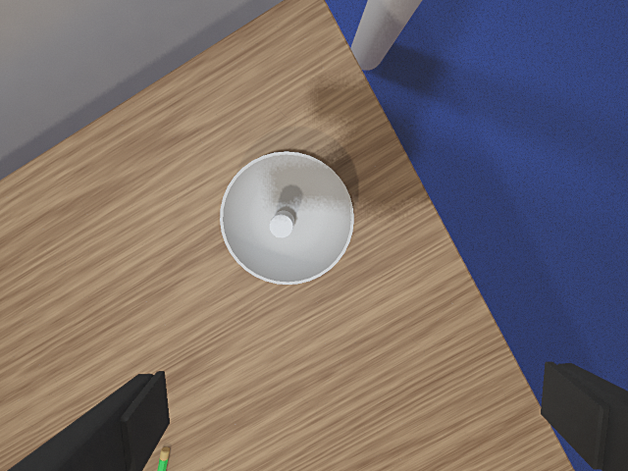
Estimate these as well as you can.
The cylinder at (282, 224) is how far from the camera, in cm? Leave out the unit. 37.5
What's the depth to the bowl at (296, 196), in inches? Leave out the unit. 16.3
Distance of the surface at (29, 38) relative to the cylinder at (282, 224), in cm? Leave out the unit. 31.8
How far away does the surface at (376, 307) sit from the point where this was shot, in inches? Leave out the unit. 17.4
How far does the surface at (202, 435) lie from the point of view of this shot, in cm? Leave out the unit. 46.5
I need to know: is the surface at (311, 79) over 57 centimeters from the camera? No
